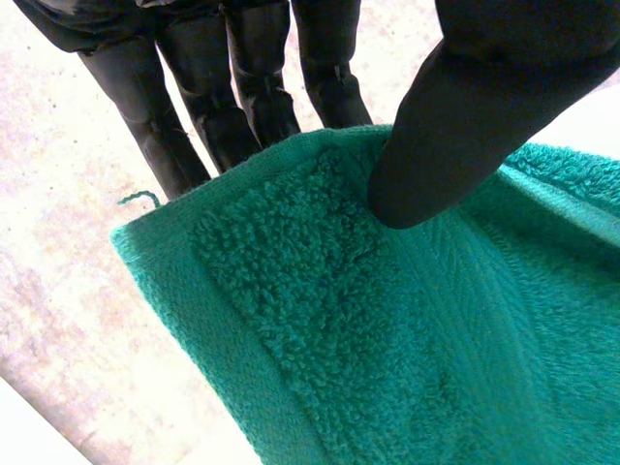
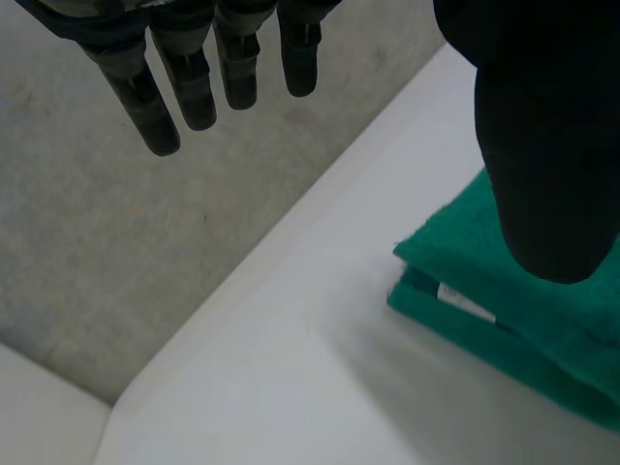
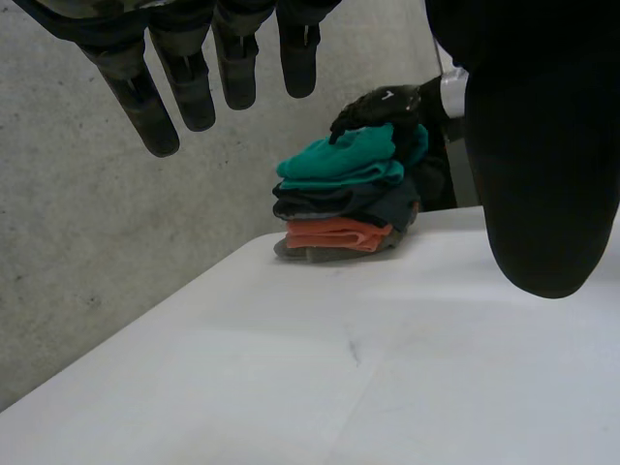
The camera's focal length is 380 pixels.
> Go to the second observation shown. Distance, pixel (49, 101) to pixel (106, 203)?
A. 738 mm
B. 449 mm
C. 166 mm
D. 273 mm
C. 166 mm
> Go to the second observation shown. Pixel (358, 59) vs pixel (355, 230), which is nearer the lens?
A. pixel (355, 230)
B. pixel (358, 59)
A. pixel (355, 230)
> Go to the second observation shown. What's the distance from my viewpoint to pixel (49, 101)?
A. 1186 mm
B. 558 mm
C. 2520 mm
B. 558 mm
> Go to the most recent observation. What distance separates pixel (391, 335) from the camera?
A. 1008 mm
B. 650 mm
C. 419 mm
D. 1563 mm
C. 419 mm
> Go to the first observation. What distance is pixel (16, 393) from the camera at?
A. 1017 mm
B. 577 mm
B. 577 mm
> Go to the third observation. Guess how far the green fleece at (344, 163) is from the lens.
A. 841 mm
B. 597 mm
B. 597 mm
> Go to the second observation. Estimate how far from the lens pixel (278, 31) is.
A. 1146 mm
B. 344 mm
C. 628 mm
C. 628 mm
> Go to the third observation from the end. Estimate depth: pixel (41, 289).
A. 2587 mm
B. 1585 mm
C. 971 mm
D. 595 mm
D. 595 mm
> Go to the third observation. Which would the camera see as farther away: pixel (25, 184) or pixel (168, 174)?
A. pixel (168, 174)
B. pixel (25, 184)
A. pixel (168, 174)
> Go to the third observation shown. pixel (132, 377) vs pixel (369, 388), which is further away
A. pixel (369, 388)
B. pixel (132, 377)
B. pixel (132, 377)
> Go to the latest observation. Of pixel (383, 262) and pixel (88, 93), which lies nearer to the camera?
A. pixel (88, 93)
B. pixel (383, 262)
B. pixel (383, 262)
